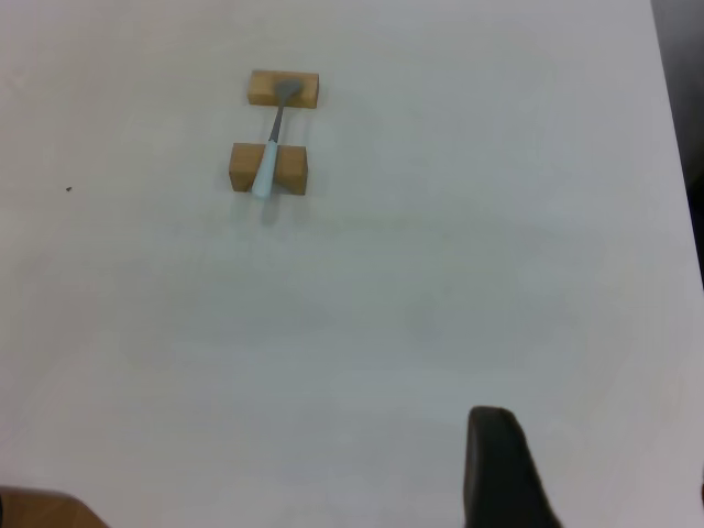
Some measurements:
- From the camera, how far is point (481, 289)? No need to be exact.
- 52 centimeters
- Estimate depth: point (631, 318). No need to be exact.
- 51 centimeters
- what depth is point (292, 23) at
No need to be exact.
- 66 centimeters
